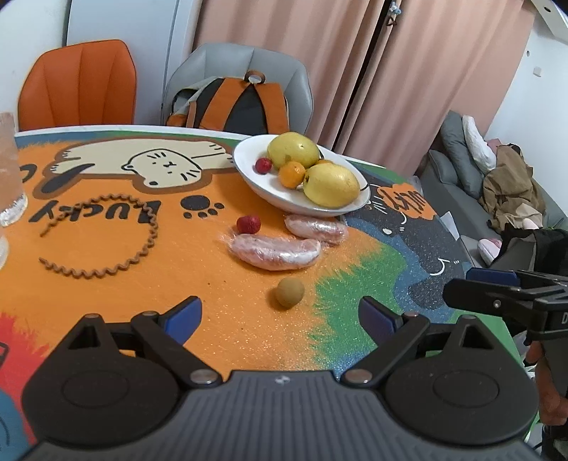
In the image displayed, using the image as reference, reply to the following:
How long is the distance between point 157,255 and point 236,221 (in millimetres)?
104

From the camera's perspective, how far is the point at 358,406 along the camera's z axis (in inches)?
1.90

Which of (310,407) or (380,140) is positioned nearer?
(310,407)

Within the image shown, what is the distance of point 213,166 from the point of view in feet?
1.264

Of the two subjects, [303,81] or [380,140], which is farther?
[380,140]

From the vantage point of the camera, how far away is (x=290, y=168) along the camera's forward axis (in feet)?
1.172

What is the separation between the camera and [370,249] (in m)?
0.340

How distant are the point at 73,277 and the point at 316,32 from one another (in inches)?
61.86

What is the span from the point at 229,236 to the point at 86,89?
930 mm

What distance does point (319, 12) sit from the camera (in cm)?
105.5

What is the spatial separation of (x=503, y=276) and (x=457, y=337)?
0.190 meters

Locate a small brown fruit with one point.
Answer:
(290, 292)

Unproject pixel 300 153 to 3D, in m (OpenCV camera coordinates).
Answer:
(0.028, -0.121, 0.376)

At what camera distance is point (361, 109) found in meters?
1.515

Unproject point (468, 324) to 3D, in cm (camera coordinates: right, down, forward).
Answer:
(7.0, 3.3, 7.7)

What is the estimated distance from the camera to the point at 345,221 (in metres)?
0.347

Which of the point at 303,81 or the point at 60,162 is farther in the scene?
the point at 303,81

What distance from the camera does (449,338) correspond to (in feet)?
0.232

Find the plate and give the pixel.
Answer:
(250, 174)
